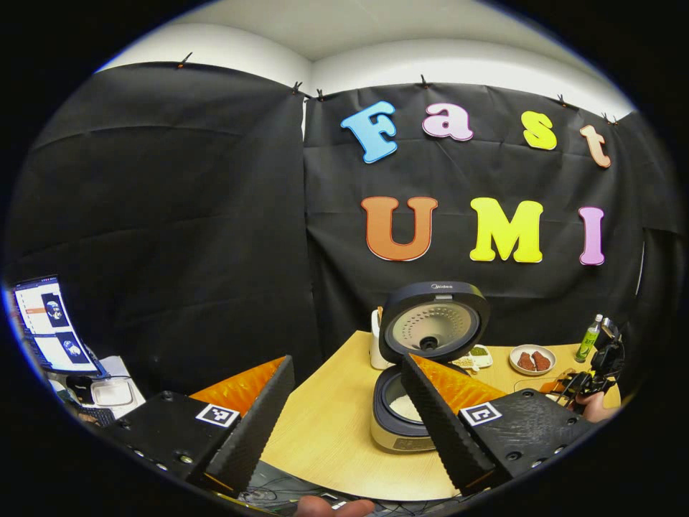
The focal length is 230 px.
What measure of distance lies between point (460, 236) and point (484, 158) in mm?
389

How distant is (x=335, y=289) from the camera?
3.434ft

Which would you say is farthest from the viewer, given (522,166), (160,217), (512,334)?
(512,334)

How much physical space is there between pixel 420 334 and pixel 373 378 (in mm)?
286

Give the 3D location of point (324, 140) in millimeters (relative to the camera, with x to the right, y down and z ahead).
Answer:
(-103, -633, 949)

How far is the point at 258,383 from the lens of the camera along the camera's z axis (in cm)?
10.0

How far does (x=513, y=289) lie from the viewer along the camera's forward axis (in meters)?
0.737

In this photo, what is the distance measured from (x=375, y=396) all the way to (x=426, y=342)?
0.545 ft

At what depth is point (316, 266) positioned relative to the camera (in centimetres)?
104.9

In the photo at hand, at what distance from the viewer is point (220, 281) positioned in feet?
2.358

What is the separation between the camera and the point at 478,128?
685 millimetres

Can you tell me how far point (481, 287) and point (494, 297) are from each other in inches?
3.05

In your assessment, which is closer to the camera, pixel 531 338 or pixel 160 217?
pixel 160 217

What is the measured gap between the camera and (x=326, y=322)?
1078mm

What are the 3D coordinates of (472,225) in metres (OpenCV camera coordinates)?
(0.498, -0.147, 0.787)

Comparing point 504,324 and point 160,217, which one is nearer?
point 160,217

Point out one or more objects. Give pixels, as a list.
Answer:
- lit screen [46, 322]
- rice cooker [409, 416]

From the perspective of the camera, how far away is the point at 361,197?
3.099ft
